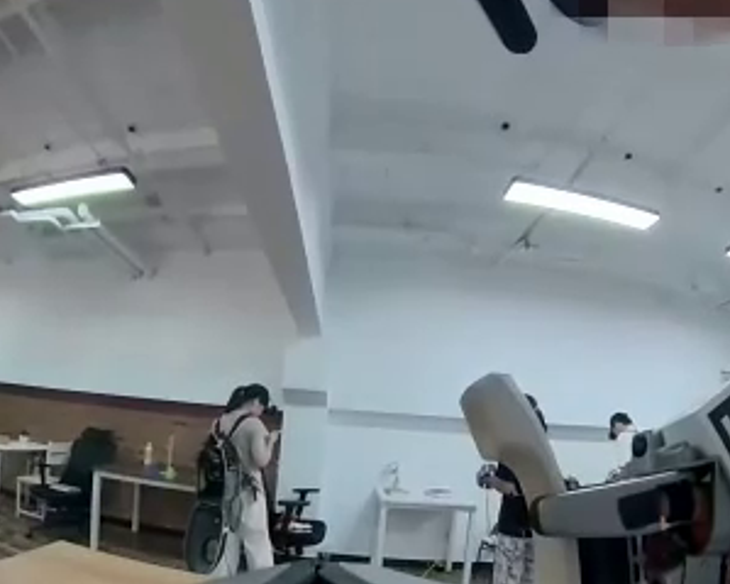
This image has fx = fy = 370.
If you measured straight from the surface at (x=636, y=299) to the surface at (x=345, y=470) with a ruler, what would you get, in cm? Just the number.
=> 380
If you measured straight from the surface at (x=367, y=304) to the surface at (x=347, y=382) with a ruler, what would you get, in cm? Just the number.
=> 80
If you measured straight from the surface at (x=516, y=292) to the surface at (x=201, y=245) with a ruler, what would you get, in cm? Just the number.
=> 333
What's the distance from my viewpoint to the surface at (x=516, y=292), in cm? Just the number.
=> 385
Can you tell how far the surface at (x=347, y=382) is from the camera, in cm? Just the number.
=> 341
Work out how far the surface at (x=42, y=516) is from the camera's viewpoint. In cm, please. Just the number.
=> 225
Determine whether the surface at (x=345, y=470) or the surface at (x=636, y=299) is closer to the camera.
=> surface at (x=345, y=470)
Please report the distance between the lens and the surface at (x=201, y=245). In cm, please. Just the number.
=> 375
